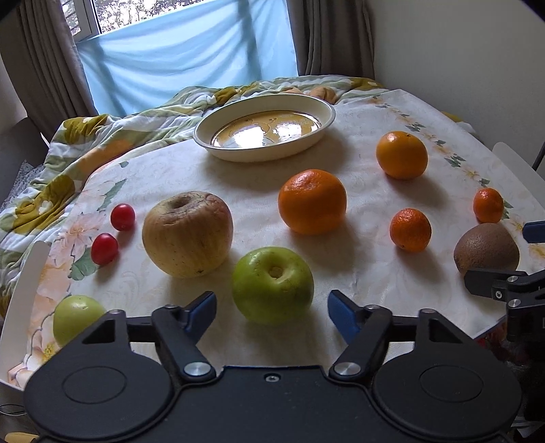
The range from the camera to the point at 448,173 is 24.3 cm.
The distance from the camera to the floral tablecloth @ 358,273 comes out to 18.0 cm.
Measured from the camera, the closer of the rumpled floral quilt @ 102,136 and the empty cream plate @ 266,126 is the empty cream plate.
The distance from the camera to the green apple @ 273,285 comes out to 13.2 cm.
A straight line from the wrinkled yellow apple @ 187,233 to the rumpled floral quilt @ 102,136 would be 94.2 cm long.
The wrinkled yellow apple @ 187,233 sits 15.7 cm from the camera.
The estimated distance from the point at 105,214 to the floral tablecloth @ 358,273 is 30.6 cm.
